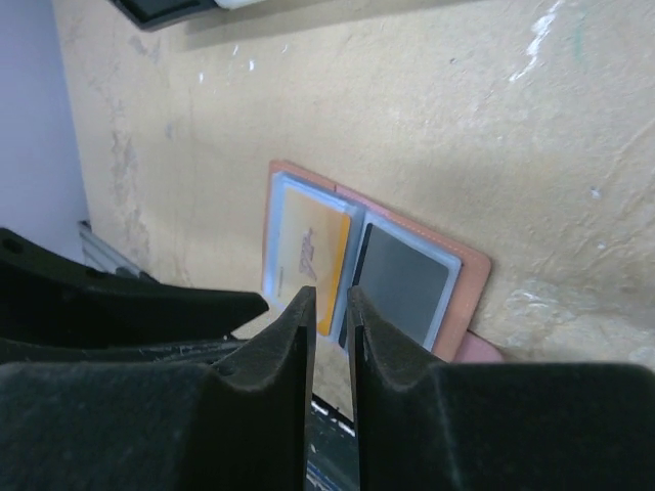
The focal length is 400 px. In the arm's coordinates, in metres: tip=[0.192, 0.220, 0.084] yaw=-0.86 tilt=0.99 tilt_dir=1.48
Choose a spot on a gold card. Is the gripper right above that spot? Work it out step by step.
Gold card: pixel (314, 229)
Spot straight below the gripper: (432, 260)
Gap right in the image ≈ -0.078 m
Gap up in the image ≈ 0.005 m
Image right, in the arm's axes = (cos(yaw), sin(yaw)) = (cos(-0.86), sin(-0.86)) = (0.652, -0.758)
Image up, in the arm's axes = (-sin(yaw), cos(yaw)) = (0.758, 0.652)
Move = gap right · image right + gap up · image up = -0.078 · (0.652, -0.758) + 0.005 · (0.758, 0.652) = (-0.047, 0.062) m
New position = tip + move = (0.192, 0.220) + (-0.047, 0.062) = (0.145, 0.282) m
Distance to move = √((-0.047)² + 0.062²) = 0.078 m
Lined up (within 0.02 m)? 0.078 ≥ 0.02, so no
